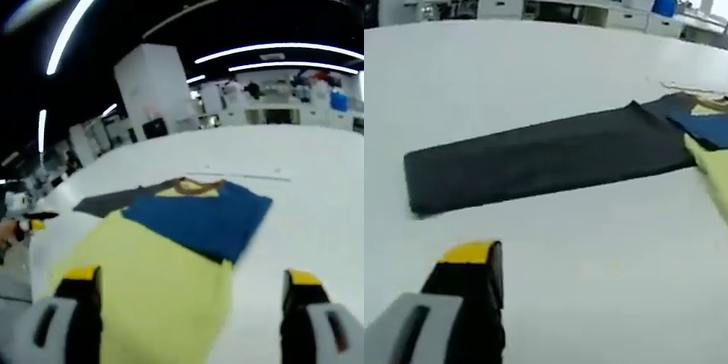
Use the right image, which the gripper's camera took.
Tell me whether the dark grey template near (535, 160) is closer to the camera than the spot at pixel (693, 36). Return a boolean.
True
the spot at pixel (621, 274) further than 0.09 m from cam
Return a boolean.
True
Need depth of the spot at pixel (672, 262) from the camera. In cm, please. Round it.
18 cm.
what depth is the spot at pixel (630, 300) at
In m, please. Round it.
0.16 m.
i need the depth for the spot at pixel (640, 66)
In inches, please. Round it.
21 in.
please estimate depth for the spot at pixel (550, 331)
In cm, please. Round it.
15 cm.
